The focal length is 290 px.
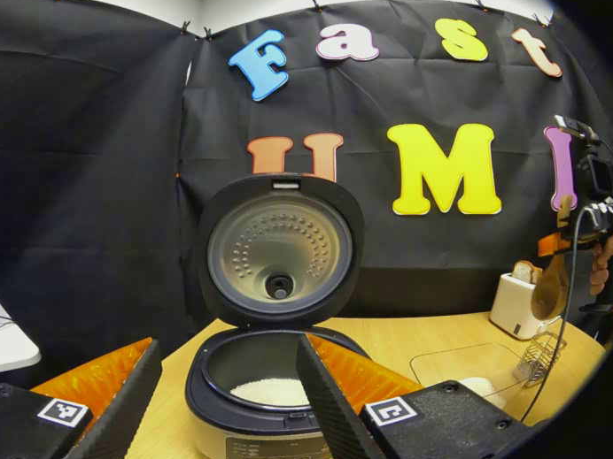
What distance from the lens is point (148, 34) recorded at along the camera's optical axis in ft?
2.344

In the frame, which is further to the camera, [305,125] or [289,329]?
[305,125]

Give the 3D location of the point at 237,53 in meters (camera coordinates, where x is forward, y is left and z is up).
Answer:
(0.900, 0.224, 0.802)

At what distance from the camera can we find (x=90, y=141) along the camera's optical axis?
2.054 ft

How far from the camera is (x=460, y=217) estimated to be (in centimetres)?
71.2

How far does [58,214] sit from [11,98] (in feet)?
1.426

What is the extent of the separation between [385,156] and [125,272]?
0.895 meters

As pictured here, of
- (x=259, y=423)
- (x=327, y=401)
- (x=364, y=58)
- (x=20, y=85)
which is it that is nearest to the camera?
(x=327, y=401)

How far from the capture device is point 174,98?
887mm

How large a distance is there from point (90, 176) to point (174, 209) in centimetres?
32.5

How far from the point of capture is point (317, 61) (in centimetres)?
81.4

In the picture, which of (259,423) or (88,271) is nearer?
(259,423)

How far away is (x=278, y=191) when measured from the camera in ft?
1.053

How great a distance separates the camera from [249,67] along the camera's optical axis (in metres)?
0.887

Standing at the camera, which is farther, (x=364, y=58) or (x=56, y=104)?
(x=364, y=58)

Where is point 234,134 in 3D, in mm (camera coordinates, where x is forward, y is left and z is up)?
(902, 237, 375)

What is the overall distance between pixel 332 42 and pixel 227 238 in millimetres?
899

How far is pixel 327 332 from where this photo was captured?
0.373 meters

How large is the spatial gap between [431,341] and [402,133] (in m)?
0.627

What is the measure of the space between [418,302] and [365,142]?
54.6cm

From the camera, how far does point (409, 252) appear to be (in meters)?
0.762

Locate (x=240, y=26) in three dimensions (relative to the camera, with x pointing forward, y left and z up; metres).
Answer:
(0.886, 0.208, 0.989)

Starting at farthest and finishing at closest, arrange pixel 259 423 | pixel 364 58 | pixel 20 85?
pixel 364 58, pixel 20 85, pixel 259 423
